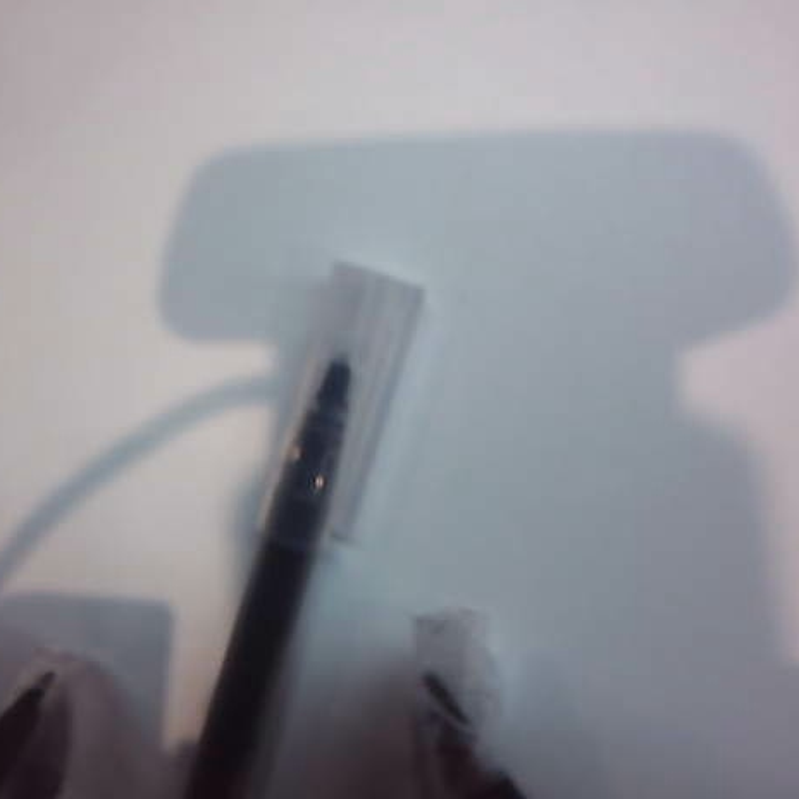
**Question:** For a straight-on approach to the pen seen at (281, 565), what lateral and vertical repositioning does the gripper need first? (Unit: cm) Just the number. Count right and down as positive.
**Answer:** 0.4, -0.7

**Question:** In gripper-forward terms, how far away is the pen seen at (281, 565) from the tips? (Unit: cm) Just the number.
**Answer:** 1.4

